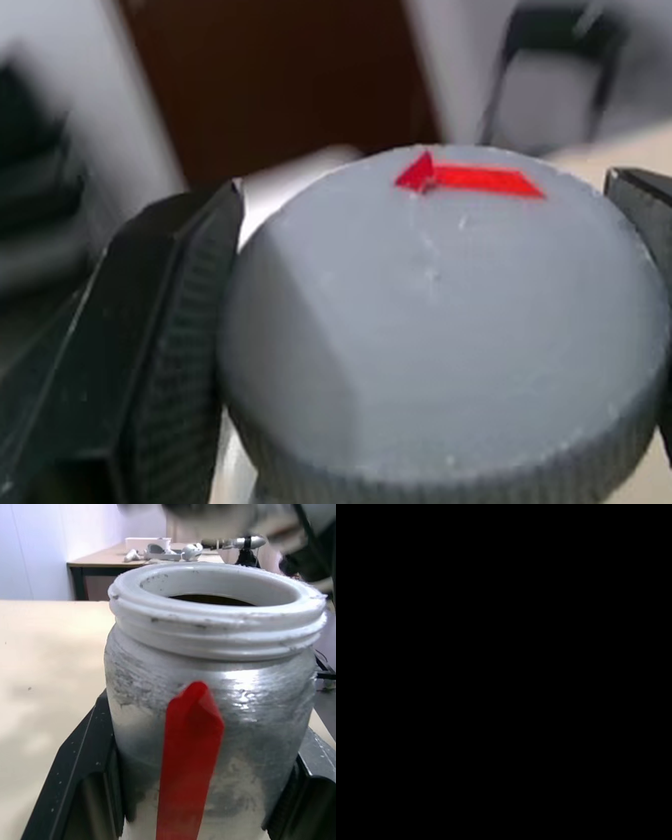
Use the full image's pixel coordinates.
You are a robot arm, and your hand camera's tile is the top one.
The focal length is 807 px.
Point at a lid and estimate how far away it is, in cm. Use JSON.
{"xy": [444, 335], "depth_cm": 8.0}
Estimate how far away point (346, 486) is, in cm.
7.2
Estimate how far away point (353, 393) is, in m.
0.076
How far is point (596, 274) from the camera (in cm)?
8.5
